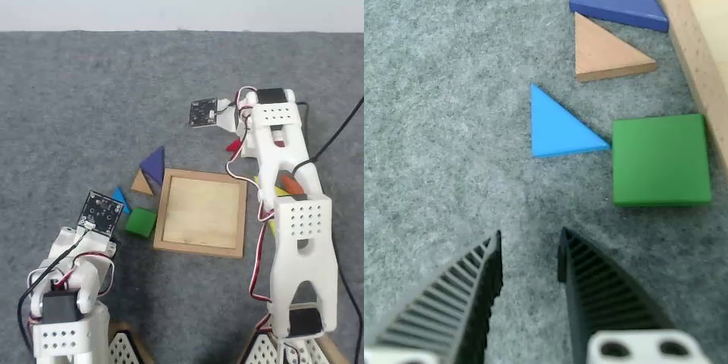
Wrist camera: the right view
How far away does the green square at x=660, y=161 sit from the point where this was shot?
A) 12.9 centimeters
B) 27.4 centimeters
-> A) 12.9 centimeters
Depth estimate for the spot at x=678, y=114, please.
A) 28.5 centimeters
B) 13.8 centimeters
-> B) 13.8 centimeters
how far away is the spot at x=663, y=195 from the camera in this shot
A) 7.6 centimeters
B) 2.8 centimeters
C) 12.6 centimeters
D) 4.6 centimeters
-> C) 12.6 centimeters
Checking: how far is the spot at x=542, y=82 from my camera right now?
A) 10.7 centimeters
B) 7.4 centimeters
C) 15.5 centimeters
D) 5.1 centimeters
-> C) 15.5 centimeters
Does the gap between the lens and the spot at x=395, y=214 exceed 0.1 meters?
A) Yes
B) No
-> A) Yes
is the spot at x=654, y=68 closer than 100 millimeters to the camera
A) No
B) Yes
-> A) No
